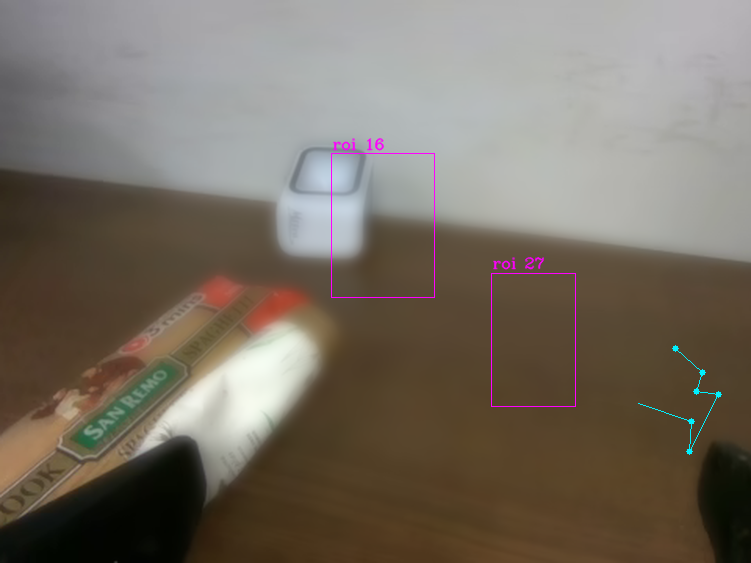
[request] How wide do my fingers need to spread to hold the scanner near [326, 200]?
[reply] About 0.095 m, judging by the image.
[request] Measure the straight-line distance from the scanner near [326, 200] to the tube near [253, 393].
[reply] My estimate is 0.267 m.
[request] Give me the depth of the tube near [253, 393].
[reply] 0.301 m from the camera.
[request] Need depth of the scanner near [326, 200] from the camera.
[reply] Approximately 0.522 m.
